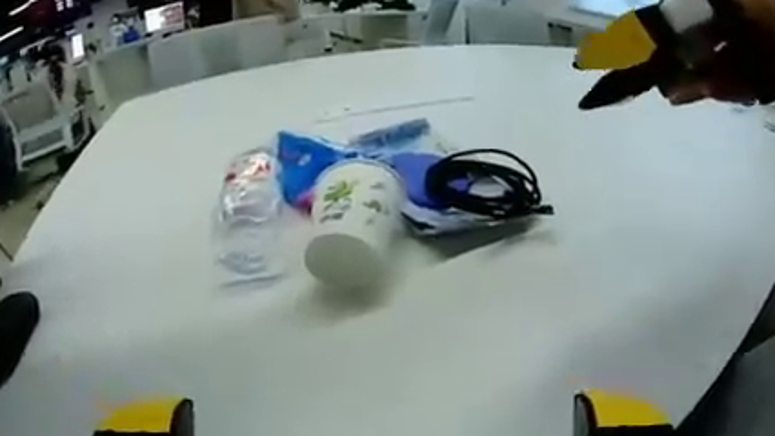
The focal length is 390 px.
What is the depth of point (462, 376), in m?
0.21
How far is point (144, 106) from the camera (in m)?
0.80
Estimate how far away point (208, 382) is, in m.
0.20
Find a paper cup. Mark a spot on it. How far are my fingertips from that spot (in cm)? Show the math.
Where the fingertips would meet: pixel (376, 381), depth ≈ 12.4 cm
Paper cup: pixel (359, 195), depth ≈ 26.2 cm
Forward = object depth - fingertip depth = 26.2 - 12.4 = 13.8 cm
Right of the fingertips ≈ -1.4 cm
Down from the fingertips ≈ -7.6 cm
Straight-line distance = √(forward² + right² + down²) = √(13.8² + (-1.4)² + (-7.6)²) = 15.8 cm
